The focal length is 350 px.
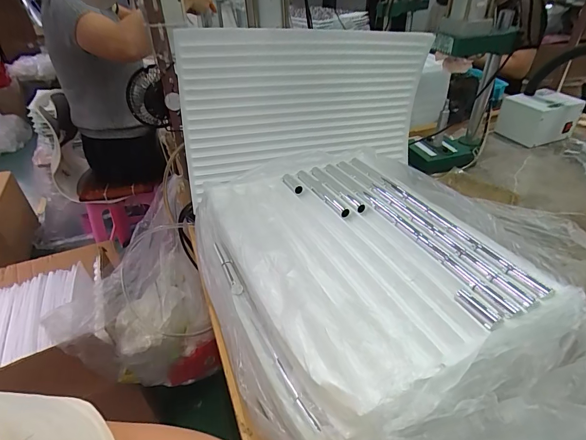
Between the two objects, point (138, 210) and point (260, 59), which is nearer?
point (260, 59)

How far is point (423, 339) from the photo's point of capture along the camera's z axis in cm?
35.8

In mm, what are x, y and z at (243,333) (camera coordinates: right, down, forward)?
(-58, 133, 415)

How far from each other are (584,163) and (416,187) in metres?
0.572

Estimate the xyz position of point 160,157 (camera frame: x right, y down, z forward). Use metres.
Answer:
(-0.465, -0.217, 1.238)

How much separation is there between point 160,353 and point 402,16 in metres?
1.357

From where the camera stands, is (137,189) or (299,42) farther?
(137,189)

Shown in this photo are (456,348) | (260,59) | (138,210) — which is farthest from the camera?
(138,210)

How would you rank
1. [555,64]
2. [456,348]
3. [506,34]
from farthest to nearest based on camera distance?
[555,64], [506,34], [456,348]

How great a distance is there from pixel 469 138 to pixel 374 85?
346mm

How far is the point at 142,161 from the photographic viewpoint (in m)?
1.258

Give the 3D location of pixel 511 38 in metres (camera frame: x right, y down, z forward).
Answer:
(0.456, -0.378, 0.736)

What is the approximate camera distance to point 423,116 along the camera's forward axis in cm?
101.3

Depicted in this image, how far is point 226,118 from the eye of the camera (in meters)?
0.647

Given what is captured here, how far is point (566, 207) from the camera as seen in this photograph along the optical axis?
0.736 m

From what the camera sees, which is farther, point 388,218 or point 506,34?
point 506,34

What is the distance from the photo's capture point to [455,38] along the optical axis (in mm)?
699

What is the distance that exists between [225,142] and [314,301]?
1.343 feet

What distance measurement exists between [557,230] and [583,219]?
177mm

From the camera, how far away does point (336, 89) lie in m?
0.706

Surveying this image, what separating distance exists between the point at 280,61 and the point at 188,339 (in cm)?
67.7

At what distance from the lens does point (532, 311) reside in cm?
37.9

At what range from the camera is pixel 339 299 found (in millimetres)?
389
